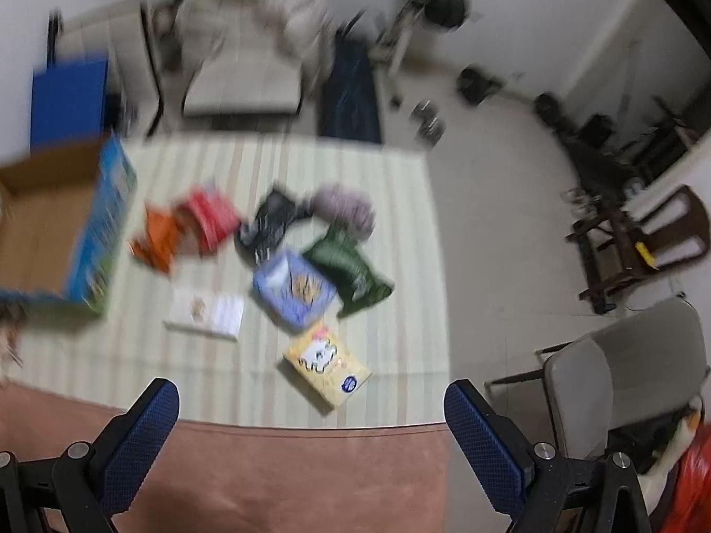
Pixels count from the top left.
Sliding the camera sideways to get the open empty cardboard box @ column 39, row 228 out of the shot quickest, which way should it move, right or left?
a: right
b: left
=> a
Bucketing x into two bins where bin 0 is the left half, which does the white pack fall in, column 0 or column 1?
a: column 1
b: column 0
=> b
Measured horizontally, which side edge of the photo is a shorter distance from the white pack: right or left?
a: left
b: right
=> a
